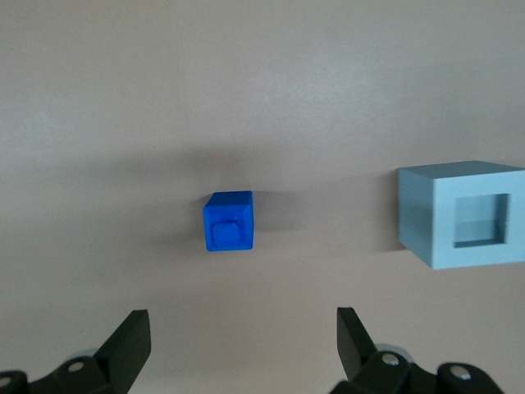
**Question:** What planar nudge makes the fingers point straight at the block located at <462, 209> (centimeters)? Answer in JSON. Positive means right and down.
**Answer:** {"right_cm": 19.9, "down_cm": -2.2}

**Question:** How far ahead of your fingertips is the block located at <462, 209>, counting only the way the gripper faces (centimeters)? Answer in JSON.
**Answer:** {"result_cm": 15.4}

